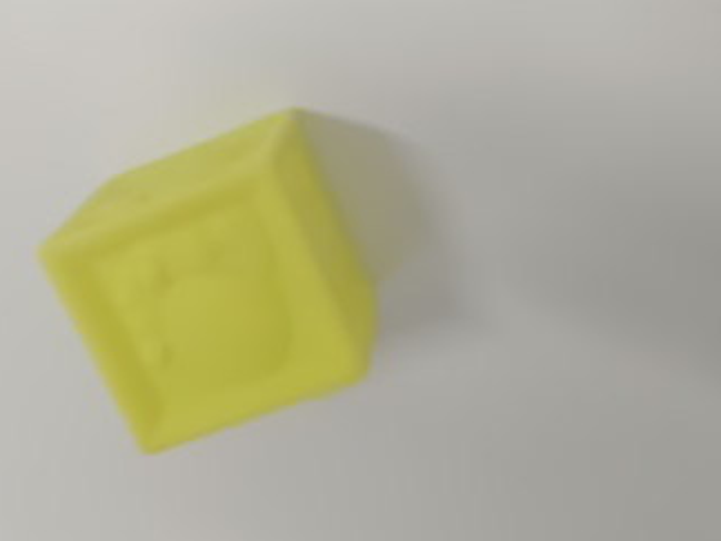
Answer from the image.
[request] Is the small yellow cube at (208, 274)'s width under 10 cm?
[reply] Yes.
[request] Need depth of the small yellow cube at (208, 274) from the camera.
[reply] 24.0 cm.
